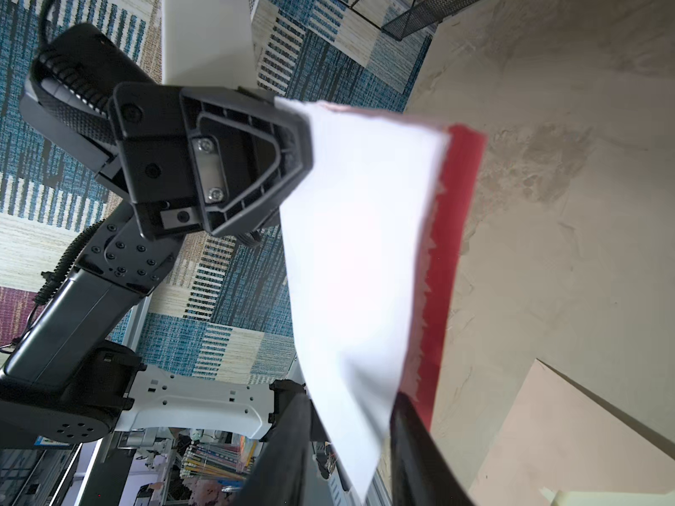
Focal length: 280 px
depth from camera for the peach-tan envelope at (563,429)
0.234 m
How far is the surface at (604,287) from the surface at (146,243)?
0.383 m
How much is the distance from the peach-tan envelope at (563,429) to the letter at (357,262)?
0.276 m
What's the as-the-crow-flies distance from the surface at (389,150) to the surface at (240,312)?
0.760 m
